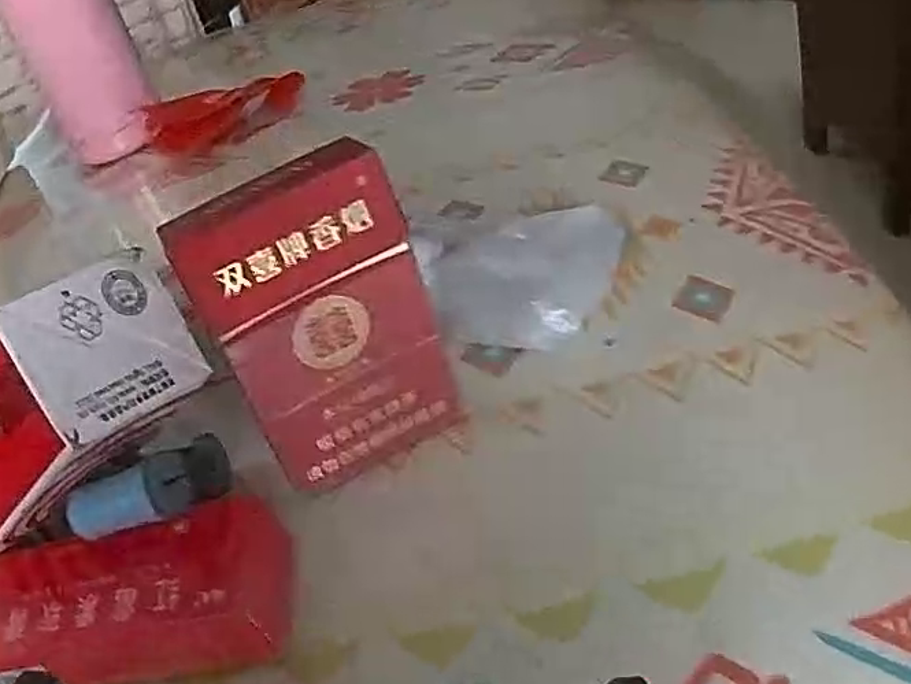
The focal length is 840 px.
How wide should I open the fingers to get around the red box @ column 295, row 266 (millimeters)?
53 mm.
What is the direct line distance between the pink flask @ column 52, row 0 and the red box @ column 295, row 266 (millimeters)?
352 mm.
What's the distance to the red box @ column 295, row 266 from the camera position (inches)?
7.8 in.
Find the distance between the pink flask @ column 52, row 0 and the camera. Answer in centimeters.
42.1 cm.
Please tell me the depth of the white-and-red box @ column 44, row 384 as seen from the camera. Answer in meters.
0.185 m.
